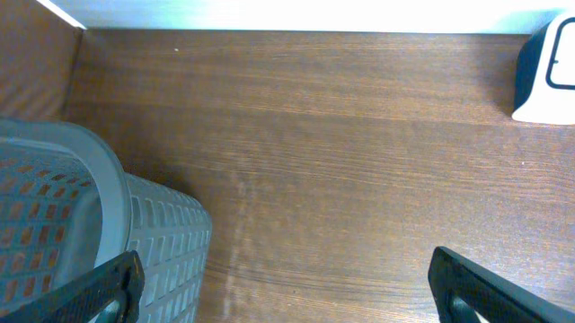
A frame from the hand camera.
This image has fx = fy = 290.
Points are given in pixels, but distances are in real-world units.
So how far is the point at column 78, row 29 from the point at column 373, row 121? 24.0 in.
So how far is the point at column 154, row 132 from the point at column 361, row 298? 17.3 in.
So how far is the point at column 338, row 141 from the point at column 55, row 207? 17.4 in.
